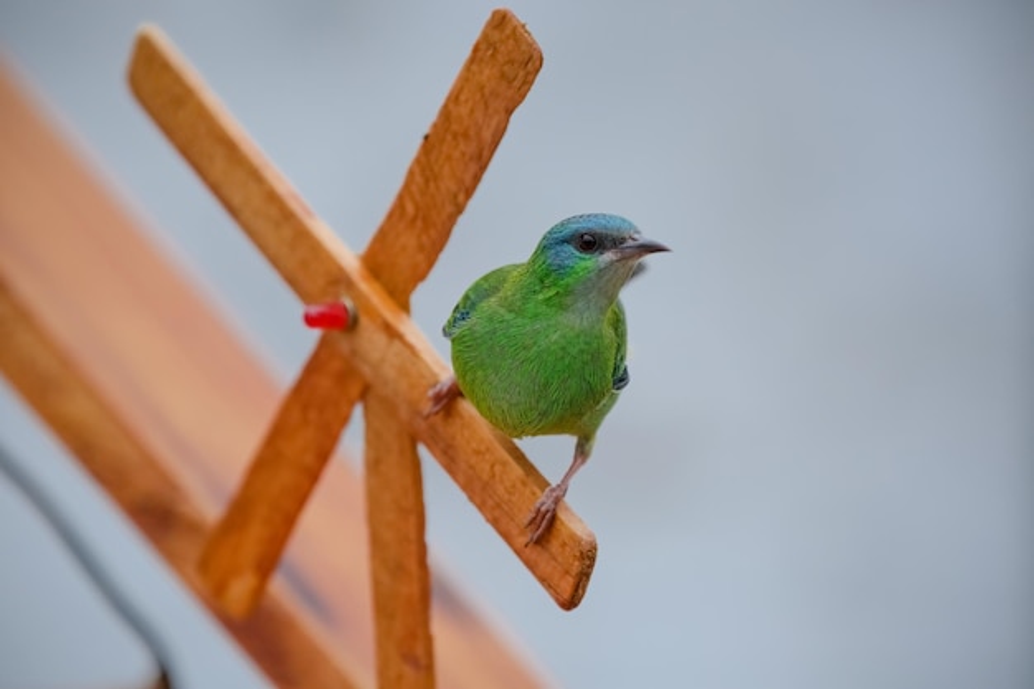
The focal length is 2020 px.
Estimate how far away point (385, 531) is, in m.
0.514
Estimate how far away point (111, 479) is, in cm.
61.4
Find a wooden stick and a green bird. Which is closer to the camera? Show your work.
Wooden stick: pixel (400, 273), depth ≈ 50.8 cm
Green bird: pixel (547, 339), depth ≈ 44.6 cm
Depths: 44.6 < 50.8
Closer to the camera: green bird
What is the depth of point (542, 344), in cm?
44.6
